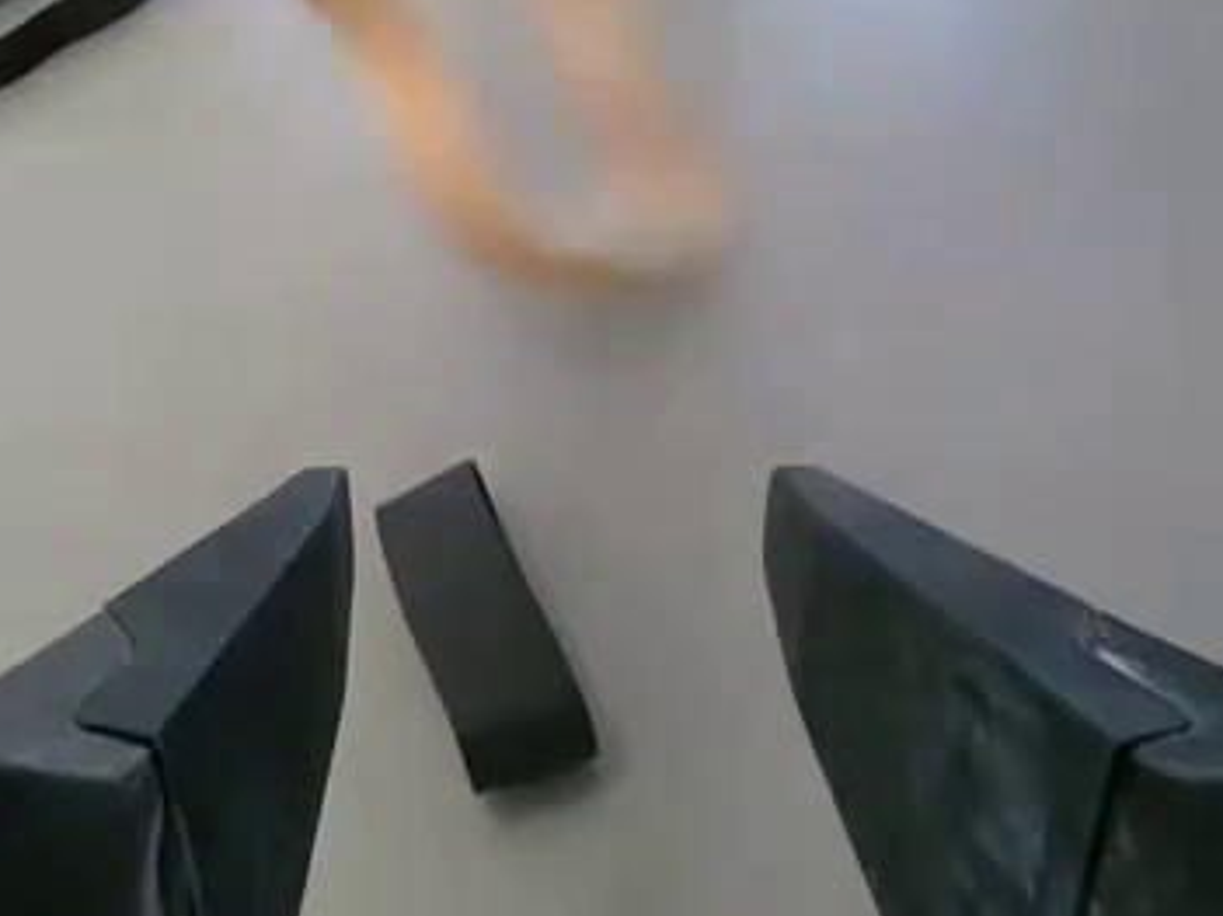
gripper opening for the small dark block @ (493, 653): 1.8cm
